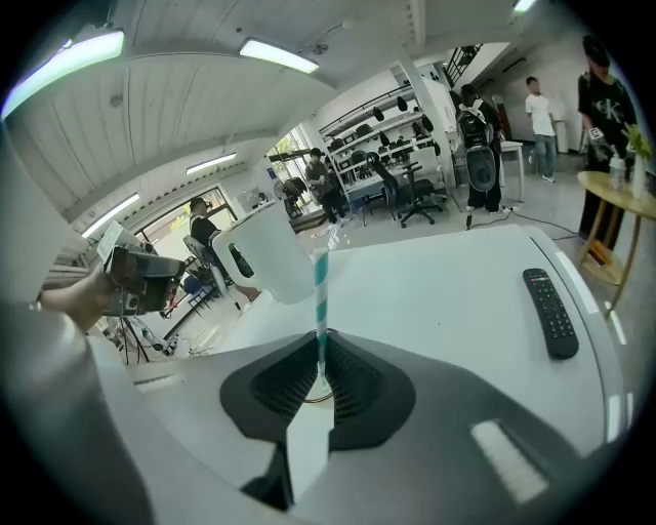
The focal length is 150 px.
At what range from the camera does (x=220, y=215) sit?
177.45 inches

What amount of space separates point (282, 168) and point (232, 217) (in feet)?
8.06

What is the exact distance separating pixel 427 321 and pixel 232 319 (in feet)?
9.38

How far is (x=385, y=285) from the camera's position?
308mm

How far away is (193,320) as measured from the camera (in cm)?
308.2

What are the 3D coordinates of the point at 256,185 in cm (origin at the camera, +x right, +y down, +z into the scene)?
(-235.6, -260.6, 478.6)

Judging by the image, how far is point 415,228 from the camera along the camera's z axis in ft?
5.95

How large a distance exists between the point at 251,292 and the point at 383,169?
252.5cm

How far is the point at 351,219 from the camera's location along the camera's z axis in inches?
122.32

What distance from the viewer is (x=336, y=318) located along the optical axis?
0.30 meters

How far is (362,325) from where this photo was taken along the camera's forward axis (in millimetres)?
257

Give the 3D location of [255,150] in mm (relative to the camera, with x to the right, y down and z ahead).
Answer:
(-2120, -3372, 3922)

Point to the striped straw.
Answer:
[321, 288]

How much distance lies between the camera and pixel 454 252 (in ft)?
0.91

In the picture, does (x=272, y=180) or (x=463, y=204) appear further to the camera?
(x=272, y=180)

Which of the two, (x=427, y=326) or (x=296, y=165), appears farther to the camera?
(x=296, y=165)

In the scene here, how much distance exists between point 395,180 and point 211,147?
11.195 ft

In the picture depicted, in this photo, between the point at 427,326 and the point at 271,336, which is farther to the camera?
the point at 271,336
